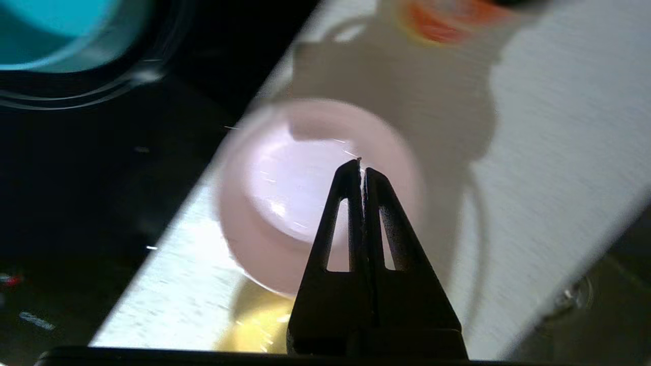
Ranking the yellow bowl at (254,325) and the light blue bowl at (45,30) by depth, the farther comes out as the yellow bowl.
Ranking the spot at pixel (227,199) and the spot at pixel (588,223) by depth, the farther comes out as the spot at pixel (588,223).
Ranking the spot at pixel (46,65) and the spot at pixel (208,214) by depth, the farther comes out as the spot at pixel (208,214).
